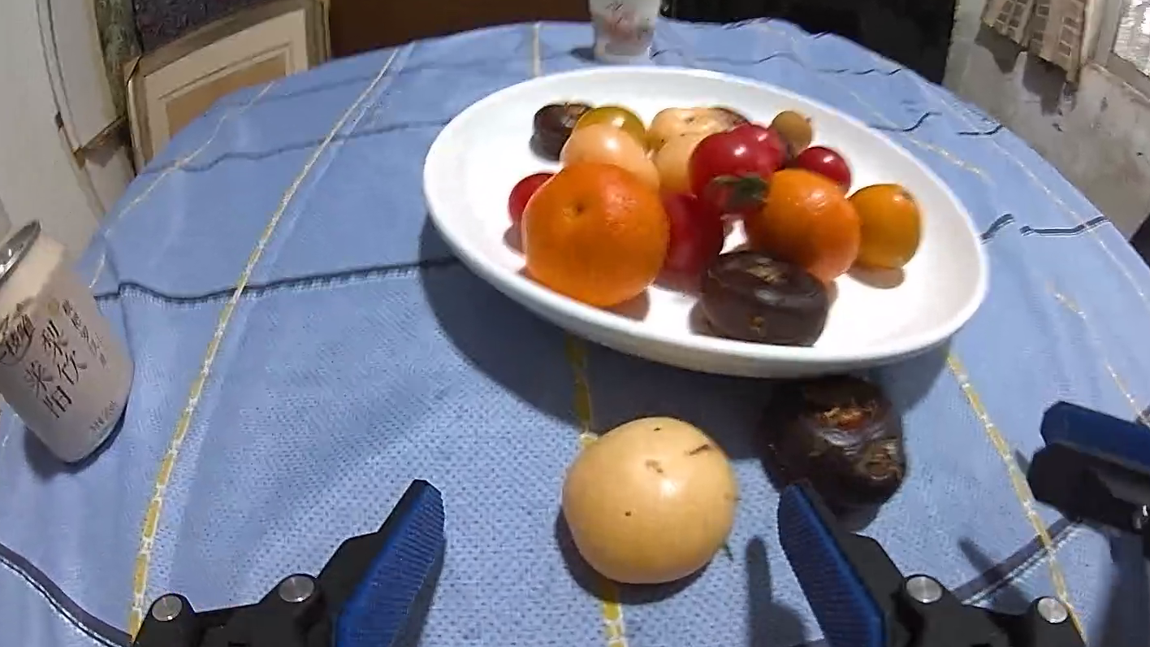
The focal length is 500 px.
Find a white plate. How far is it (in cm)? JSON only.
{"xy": [478, 158], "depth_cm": 21.5}
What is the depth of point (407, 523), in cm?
9.4
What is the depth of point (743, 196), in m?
0.148
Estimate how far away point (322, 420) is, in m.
0.147
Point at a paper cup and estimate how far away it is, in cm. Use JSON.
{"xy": [623, 6], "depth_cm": 35.9}
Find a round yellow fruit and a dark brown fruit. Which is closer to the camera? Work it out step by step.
Round yellow fruit: pixel (650, 495), depth ≈ 10.5 cm
Dark brown fruit: pixel (758, 297), depth ≈ 14.5 cm
Comparison: 10.5 < 14.5
Closer to the camera: round yellow fruit
